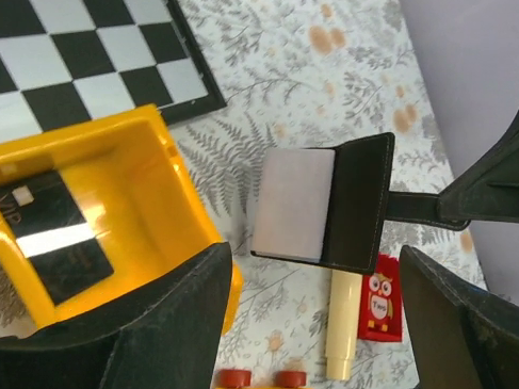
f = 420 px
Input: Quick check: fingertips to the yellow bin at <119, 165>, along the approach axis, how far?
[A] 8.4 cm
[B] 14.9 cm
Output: B
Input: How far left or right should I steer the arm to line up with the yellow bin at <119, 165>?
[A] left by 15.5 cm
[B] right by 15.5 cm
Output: A
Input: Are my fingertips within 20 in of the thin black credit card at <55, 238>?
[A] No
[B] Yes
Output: B
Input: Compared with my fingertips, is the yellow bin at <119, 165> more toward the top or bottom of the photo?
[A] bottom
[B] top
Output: B
